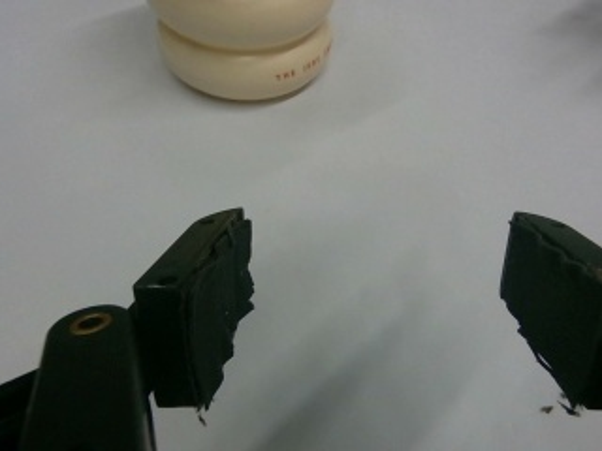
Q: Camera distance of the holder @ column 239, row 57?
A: Close to 8.5 inches.
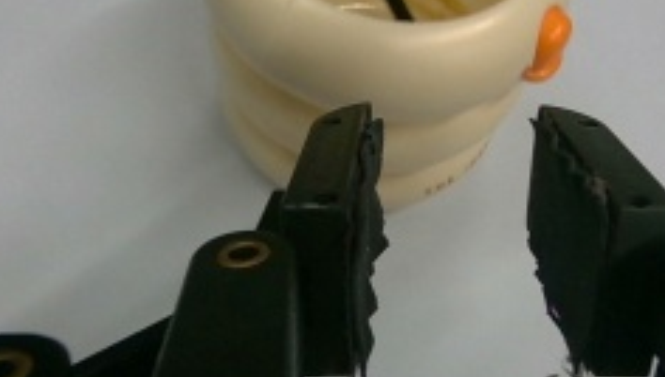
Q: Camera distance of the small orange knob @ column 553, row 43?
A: Close to 5.8 inches.
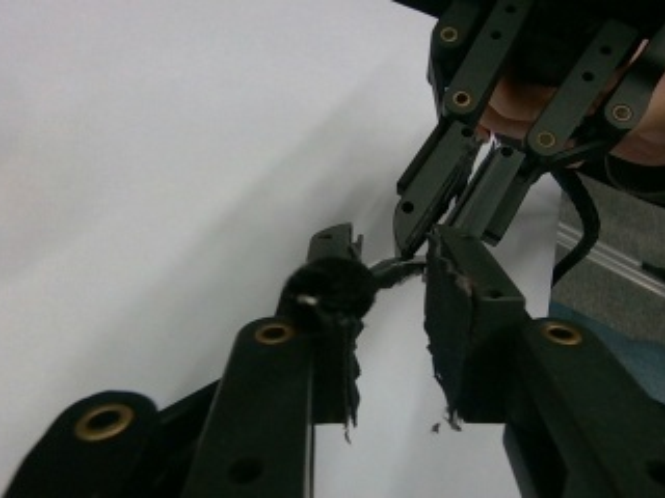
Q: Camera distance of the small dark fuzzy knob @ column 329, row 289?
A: Close to 3.0 inches.
